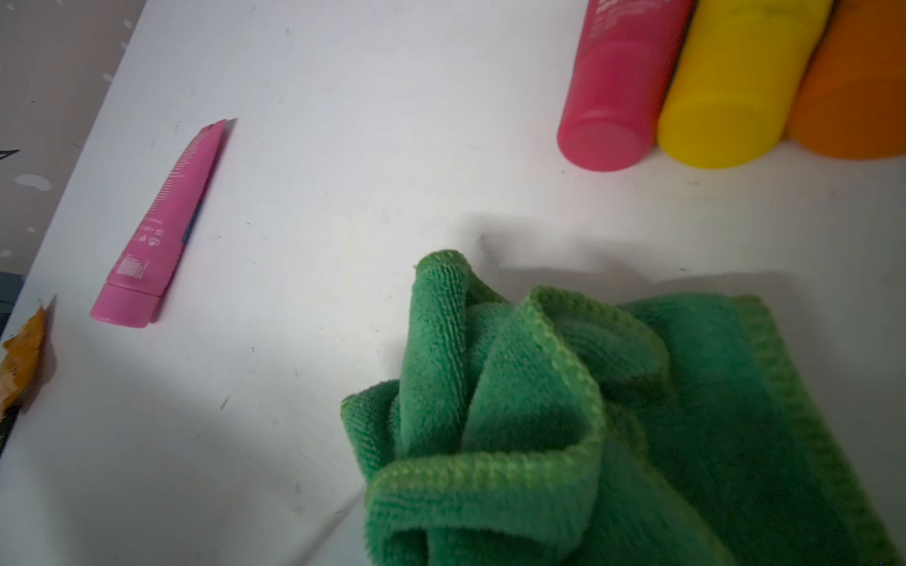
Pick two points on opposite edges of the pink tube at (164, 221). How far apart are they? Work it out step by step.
Real span ~ 3.1 cm
Endpoints: (146, 213), (188, 233)
Span in the image = sqrt((188 - 146)**2 + (233 - 213)**2) = 47 px
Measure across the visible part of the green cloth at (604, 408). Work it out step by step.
Real span ~ 10.5 cm
Endpoints: (341, 408), (815, 408)
Span in the image = 815 - 341 = 474 px
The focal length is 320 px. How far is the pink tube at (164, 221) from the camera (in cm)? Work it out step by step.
Depth = focal length * real span / span in the image = 320 * 3.1 / 47 = 21.1 cm
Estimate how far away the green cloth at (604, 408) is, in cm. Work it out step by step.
Depth = focal length * real span / span in the image = 320 * 10.5 / 474 = 7.1 cm
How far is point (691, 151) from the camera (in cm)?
8.7
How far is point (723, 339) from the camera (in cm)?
7.4
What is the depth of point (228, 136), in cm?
20.0
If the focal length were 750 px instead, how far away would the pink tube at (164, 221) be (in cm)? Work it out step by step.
Depth = focal length * real span / span in the image = 750 * 3.1 / 47 = 49.5 cm
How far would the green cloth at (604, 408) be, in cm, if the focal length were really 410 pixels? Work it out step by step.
Depth = focal length * real span / span in the image = 410 * 10.5 / 474 = 9.1 cm
